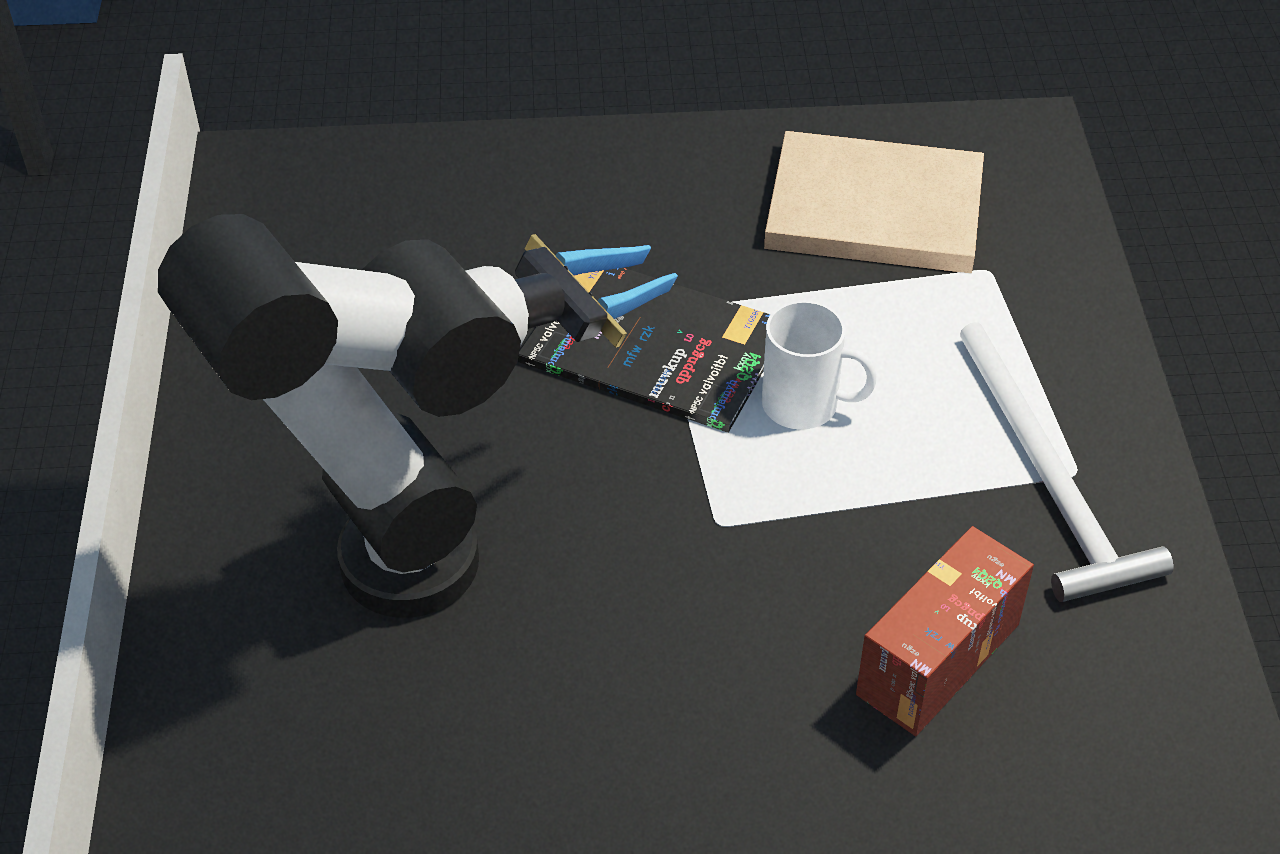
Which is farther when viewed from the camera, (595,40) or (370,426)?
(595,40)

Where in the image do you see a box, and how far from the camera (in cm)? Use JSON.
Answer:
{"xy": [943, 630], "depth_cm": 160.2}

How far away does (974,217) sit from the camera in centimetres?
204.2

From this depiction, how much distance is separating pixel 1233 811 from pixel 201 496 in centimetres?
98.9

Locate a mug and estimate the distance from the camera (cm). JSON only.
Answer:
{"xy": [804, 377], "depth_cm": 181.8}

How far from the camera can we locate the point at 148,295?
189.0 centimetres

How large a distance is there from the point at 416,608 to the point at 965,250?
0.718 m

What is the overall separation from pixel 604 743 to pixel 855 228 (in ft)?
2.237

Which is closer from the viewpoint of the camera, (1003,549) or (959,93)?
(1003,549)

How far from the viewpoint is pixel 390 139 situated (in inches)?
85.66

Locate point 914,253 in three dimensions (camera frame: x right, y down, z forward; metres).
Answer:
(0.294, -0.186, 2.014)

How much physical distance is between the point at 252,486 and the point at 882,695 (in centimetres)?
64.4

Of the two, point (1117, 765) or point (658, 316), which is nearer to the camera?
point (1117, 765)

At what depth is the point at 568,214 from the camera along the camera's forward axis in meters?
2.089

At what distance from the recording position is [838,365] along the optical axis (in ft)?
6.008

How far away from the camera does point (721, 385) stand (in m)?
1.898

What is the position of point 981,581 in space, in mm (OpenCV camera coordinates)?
(297, 134, 1636)

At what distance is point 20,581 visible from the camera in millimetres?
2904

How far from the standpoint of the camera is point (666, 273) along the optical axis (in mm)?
2026
